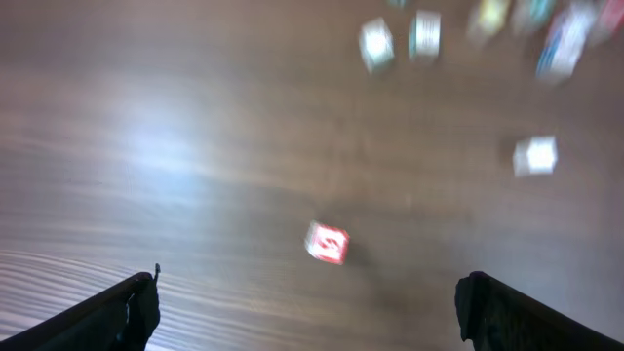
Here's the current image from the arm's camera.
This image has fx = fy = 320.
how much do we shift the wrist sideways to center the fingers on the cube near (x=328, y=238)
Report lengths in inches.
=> In the left-right direction, the cube near (x=328, y=238) is displaced from the claw by 0.6 inches right.
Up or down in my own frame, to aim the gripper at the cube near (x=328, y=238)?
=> In the end effector's frame, pointing straight at the cube near (x=328, y=238) requires the gripper to move down.
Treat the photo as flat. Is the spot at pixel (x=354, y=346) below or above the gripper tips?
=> The spot at pixel (x=354, y=346) appears below the gripper tips in the photo.
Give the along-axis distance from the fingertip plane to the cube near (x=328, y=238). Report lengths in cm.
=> For the fingertips to be even with the cube near (x=328, y=238), the arm must advance 17.3 centimetres.
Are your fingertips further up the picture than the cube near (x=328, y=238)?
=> No.
